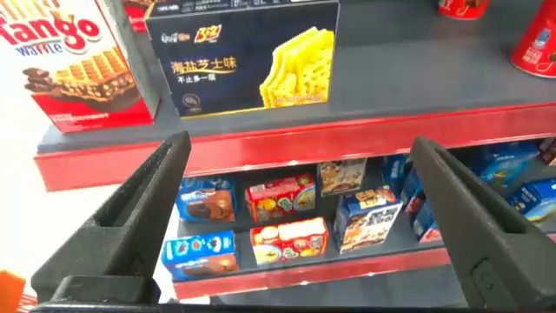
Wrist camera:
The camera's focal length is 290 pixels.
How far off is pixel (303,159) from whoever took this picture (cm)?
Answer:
roughly 29.0 cm
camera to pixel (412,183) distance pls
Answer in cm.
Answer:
roughly 61.6 cm
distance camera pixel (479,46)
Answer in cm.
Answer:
roughly 36.6 cm
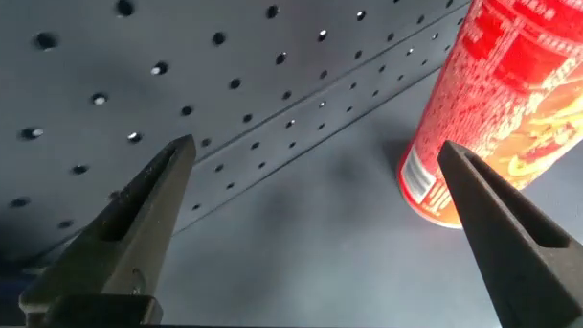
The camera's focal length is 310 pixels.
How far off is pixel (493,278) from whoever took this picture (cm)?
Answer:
roughly 9.2 cm
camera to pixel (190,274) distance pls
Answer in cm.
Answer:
roughly 17.6 cm
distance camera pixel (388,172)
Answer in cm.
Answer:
roughly 20.4 cm
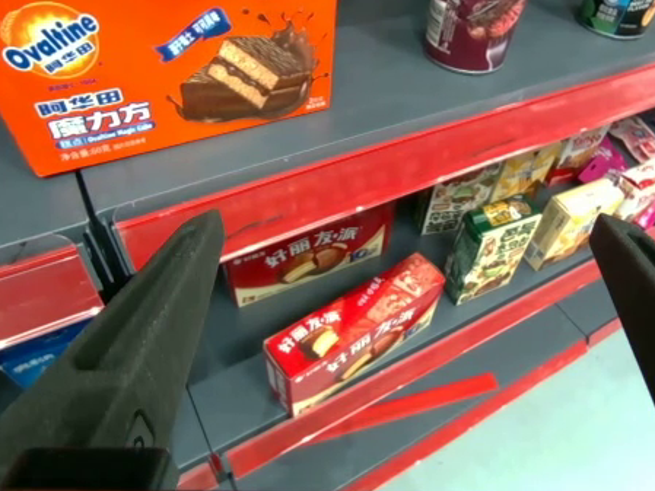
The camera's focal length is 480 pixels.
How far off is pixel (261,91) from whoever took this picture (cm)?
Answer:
roughly 28.5 cm
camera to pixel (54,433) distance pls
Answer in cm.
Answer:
roughly 7.1 cm
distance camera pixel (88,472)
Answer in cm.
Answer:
roughly 6.4 cm
